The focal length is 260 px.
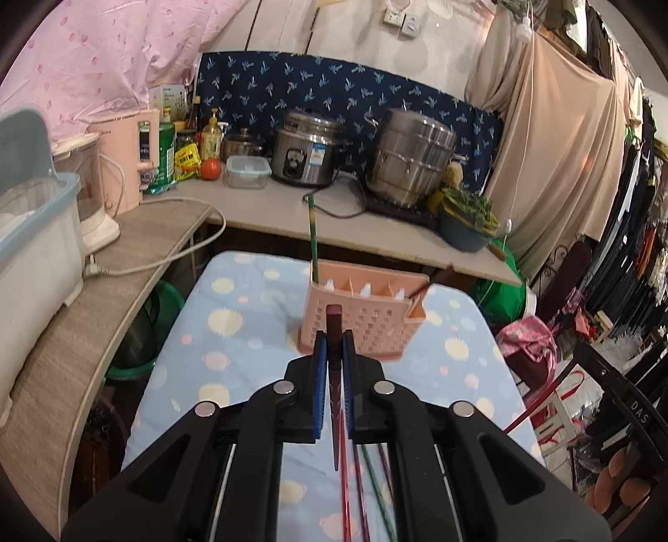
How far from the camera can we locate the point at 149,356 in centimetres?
50.4

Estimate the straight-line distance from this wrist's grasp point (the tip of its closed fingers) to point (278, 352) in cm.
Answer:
28.9

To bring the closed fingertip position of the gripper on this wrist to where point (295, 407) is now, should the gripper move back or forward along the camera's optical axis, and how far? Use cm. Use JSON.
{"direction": "back", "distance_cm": 5.9}

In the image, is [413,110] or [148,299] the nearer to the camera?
[148,299]

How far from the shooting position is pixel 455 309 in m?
0.586

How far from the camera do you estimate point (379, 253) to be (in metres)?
0.672

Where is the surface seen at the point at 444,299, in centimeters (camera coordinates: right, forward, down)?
(28.0, 60.9, 7.2)

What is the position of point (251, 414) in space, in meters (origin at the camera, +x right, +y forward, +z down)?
(-0.024, 0.062, 0.041)

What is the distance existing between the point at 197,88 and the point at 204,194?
64.9cm

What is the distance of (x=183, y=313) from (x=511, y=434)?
2.098 feet

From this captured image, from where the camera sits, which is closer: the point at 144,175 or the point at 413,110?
the point at 144,175

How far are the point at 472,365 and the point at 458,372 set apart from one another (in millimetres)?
48

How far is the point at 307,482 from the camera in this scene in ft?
0.770

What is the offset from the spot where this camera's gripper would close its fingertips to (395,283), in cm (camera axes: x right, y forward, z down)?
(9.6, 26.3, -1.5)

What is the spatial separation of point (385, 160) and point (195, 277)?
688 mm

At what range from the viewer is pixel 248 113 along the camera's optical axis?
94.0 centimetres

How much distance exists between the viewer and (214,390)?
0.305 metres

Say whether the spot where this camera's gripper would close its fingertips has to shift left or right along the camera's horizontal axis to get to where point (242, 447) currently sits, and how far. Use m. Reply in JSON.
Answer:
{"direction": "left", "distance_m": 0.022}

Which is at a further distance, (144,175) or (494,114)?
(494,114)

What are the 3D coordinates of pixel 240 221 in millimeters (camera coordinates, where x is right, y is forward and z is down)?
(-234, 601, -122)

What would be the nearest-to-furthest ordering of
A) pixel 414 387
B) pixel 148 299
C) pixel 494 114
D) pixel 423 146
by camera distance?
pixel 414 387
pixel 148 299
pixel 423 146
pixel 494 114

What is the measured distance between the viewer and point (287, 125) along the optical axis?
757mm

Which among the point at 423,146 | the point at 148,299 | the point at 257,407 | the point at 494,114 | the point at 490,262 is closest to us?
the point at 257,407

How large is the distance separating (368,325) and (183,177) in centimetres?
76.5

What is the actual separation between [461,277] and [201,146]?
1108 millimetres

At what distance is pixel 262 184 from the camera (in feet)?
2.551

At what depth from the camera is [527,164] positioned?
2.891 ft
